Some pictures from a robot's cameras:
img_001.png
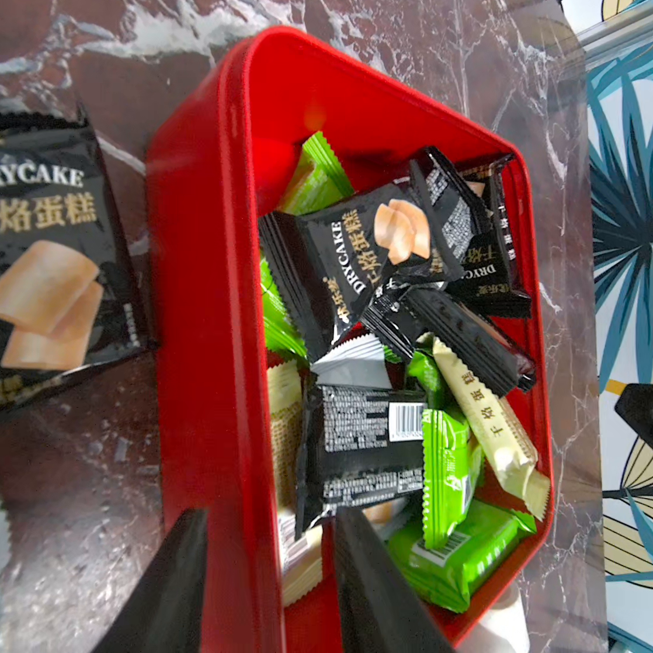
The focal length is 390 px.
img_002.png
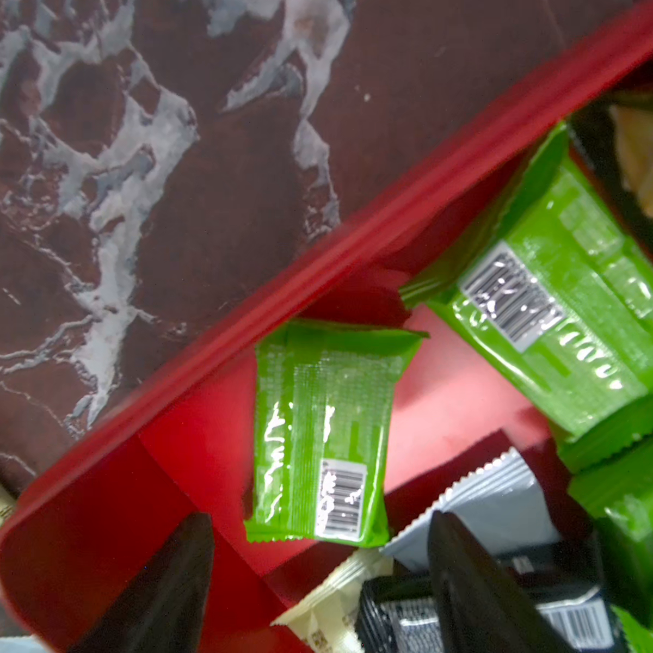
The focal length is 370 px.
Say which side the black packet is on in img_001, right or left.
left
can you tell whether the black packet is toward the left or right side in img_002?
right
